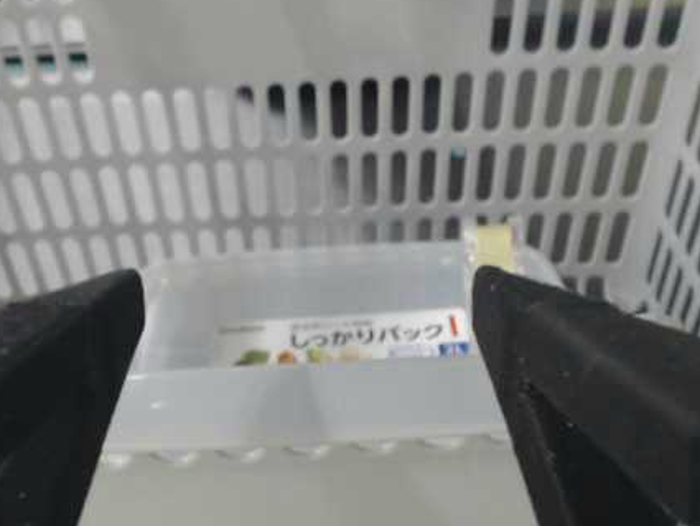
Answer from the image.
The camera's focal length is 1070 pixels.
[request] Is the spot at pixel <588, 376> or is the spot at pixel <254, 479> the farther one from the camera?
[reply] My answer is the spot at pixel <254, 479>.
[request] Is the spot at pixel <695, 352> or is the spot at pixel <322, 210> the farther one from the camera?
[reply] My answer is the spot at pixel <322, 210>.
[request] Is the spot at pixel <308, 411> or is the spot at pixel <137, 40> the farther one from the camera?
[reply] My answer is the spot at pixel <137, 40>.
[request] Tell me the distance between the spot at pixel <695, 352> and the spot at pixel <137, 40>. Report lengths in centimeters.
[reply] Somewhere around 37.2cm.
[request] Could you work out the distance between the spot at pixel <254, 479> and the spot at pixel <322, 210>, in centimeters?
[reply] Roughly 25.6cm in a straight line.
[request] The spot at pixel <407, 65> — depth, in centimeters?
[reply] Approximately 45.8cm.
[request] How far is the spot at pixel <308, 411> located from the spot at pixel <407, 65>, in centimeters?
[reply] My estimate is 24.8cm.
